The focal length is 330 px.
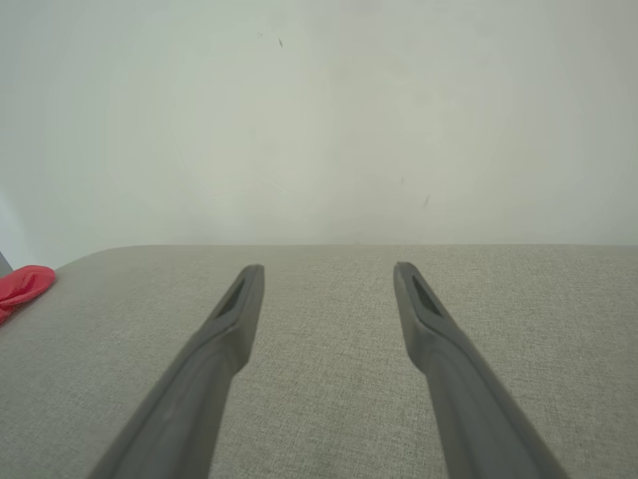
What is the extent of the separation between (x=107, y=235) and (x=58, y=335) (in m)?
0.56

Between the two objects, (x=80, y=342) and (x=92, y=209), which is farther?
(x=92, y=209)

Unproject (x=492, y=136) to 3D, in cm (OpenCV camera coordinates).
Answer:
(22.7, -13.6, 41.9)

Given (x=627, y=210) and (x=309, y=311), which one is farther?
(x=627, y=210)

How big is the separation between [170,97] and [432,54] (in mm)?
429

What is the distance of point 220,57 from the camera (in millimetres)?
520

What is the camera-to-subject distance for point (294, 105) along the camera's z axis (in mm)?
505

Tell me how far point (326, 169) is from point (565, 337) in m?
0.41

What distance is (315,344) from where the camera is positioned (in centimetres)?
22.5

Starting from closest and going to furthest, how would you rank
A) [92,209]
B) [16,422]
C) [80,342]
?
1. [16,422]
2. [80,342]
3. [92,209]

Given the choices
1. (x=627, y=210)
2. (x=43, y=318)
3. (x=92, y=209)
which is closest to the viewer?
(x=43, y=318)

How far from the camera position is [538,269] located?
0.26 metres

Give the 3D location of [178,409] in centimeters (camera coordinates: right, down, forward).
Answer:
(-2.6, 3.2, 6.0)

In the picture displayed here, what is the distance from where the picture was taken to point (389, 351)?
8.09 inches

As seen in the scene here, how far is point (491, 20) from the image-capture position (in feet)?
1.23

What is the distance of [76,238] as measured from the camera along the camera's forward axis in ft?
2.79

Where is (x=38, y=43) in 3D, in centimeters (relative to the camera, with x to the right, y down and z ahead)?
(-52.6, -36.8, 64.4)

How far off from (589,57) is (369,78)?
25.6cm

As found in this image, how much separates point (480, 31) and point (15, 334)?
60.0 centimetres

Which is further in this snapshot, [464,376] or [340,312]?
[340,312]

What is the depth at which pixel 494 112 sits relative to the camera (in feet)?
1.34

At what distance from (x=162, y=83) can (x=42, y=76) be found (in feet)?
1.00

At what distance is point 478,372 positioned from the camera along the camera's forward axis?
0.215 feet
